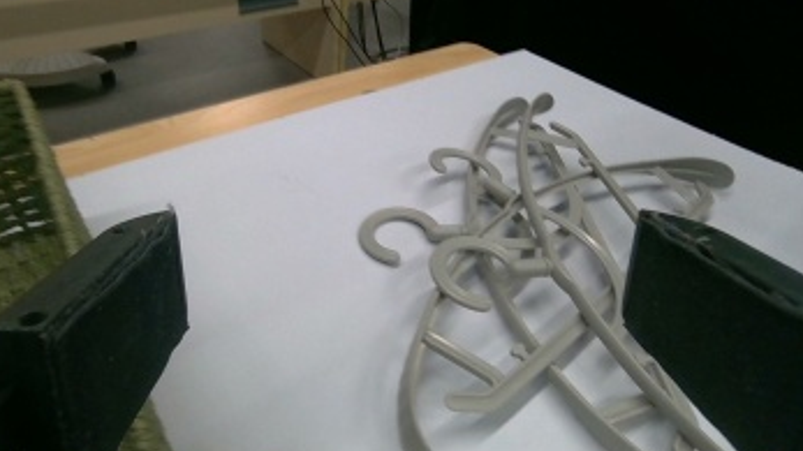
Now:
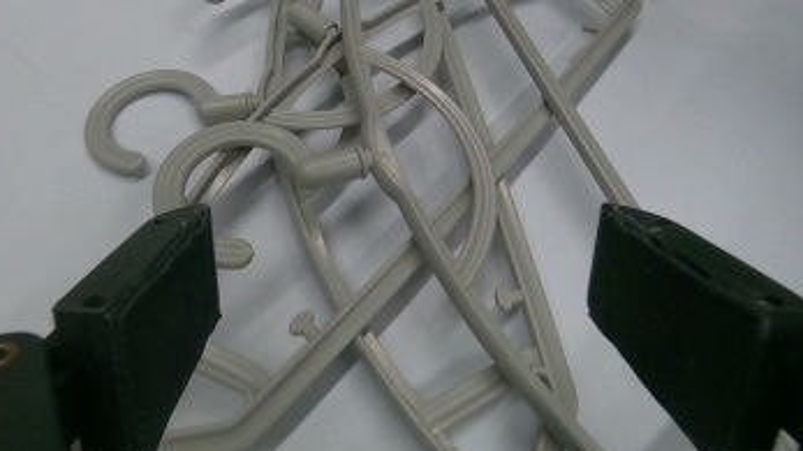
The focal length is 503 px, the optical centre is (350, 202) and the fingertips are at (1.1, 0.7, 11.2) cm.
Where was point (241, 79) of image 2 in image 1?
[449, 218]
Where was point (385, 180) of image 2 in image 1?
[561, 278]
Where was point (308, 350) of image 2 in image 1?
[525, 364]
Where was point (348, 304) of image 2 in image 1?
[543, 344]
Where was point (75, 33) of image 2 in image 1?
[343, 181]
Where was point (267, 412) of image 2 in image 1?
[504, 393]
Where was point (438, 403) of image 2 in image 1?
[608, 409]
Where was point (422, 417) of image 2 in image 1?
[599, 415]
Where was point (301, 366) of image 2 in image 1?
[520, 373]
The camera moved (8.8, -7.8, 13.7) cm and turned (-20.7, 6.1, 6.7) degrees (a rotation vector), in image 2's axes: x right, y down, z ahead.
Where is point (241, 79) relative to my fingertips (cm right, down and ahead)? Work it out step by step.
In image 1: (449, 218)
Lens distortion: small
Without the rotation = (449, 218) rotated by (20.7, -6.1, -6.7) degrees = (388, 22)
Parallax in x = 388 - 241 = 147 px
Pixels from centre = 388 - 350 = 38 px
Depth = (focal length * move right - pixels from centre * move ahead) / parallax = (503 * 8.8 - 38 * 13.7) / 147 = (4426.4 - 520.6) / 147 = 3905.8 / 147 = 26.6 cm
Right of the camera = (x - centre x) * depth / focal length = (241 - 350) * 26.6 / 503 = -5.8 cm
Down from the camera = (y - centre y) * depth / focal length = (79 - 202) * 26.6 / 503 = -6.5 cm
From the fingertips = (right, down, depth) - fingertips = (-5.8, -6.5, 26.6) - (1.1, 0.7, 11.2) = (-6.9, -7.2, 15.4) cm
If I closed now, would that point be between the fingertips? no
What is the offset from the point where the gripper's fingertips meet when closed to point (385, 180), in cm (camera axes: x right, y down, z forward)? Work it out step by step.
In image 1: (561, 278)
Lens distortion: small
Without the rotation = (561, 278) rotated by (20.7, -6.1, -6.7) degrees = (500, 73)
Parallax in x = 500 - 385 = 115 px
Pixels from centre = 500 - 350 = 150 px
Depth = (focal length * move right - pixels from centre * move ahead) / parallax = (503 * 8.8 - 150 * 13.7) / 115 = (4426.4 - 2055) / 115 = 2371.4 / 115 = 20.6 cm
Right of the camera = (x - centre x) * depth / focal length = (385 - 350) * 20.6 / 503 = 1.4 cm
Down from the camera = (y - centre y) * depth / focal length = (180 - 202) * 20.6 / 503 = -0.9 cm
From the fingertips = (right, down, depth) - fingertips = (1.4, -0.9, 20.6) - (1.1, 0.7, 11.2) = (0.3, -1.6, 9.4) cm
If I closed now, would that point be between the fingertips? no
